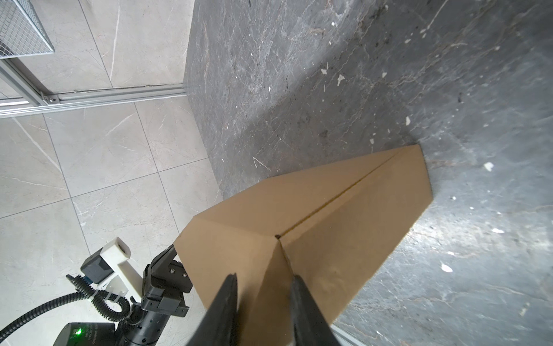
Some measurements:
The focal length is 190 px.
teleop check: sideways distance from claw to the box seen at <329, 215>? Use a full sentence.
The left/right gap between the gripper fingers and the box seen at <329, 215> measures 3.7 cm to the right.
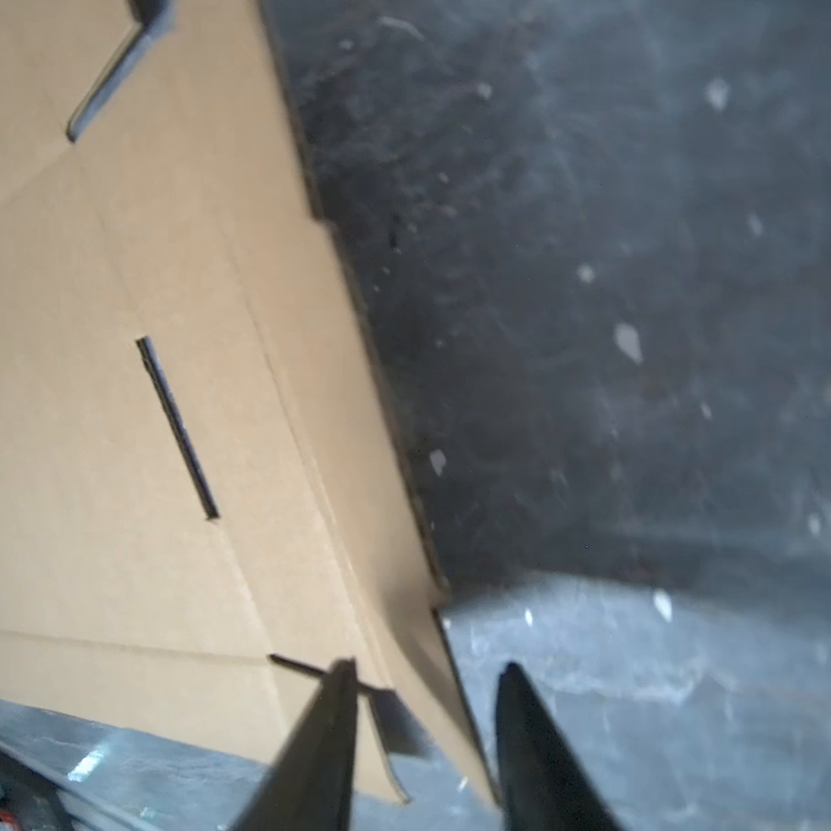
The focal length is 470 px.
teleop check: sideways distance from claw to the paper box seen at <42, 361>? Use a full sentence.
The left/right gap between the gripper fingers and the paper box seen at <42, 361> measures 12.9 cm to the left.
